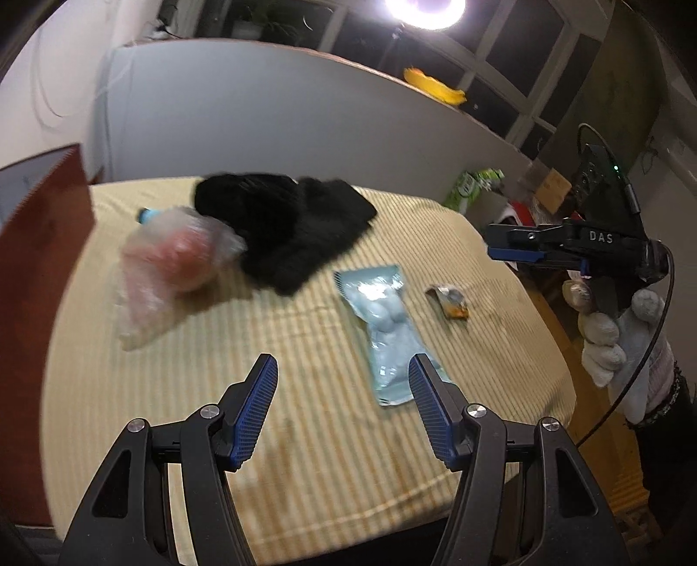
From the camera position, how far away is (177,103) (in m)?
0.409

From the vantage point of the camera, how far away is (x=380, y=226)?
0.347m

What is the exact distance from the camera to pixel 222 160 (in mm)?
576

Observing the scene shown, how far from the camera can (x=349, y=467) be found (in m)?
0.148

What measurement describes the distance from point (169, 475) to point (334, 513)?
10.4cm

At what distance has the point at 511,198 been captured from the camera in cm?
104.9

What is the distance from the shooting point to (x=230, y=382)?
161 mm

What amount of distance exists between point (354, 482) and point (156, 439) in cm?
13.2

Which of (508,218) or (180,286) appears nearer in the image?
(180,286)

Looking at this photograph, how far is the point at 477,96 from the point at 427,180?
1197 millimetres

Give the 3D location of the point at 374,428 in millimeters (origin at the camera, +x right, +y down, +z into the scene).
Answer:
(21, 99, 172)

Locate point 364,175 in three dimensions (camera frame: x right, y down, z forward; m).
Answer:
(0.061, -0.344, 0.766)

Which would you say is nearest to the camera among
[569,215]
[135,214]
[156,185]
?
[135,214]

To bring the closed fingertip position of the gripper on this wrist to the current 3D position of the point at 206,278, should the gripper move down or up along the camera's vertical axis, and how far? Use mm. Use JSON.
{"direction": "up", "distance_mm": 42}

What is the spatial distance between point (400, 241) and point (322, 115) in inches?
17.98

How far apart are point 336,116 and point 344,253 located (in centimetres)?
50.2

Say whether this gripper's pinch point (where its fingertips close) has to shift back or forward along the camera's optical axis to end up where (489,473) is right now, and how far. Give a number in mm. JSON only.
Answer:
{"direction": "back", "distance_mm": 84}

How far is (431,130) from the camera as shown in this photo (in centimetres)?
69.1

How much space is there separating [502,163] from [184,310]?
3.799ft

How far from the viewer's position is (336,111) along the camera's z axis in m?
0.575

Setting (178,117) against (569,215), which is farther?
(569,215)

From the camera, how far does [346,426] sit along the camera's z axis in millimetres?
167

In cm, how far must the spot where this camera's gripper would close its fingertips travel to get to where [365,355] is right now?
8.4

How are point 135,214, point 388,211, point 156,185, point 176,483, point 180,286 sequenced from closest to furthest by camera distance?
point 176,483, point 180,286, point 135,214, point 156,185, point 388,211

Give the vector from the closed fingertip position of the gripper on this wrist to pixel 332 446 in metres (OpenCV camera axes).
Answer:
(-0.008, 0.069, 0.024)

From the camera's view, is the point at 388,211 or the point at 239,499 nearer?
the point at 239,499

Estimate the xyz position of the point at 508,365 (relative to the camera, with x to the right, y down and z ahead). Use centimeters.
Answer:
(18.9, 9.0, 26.0)
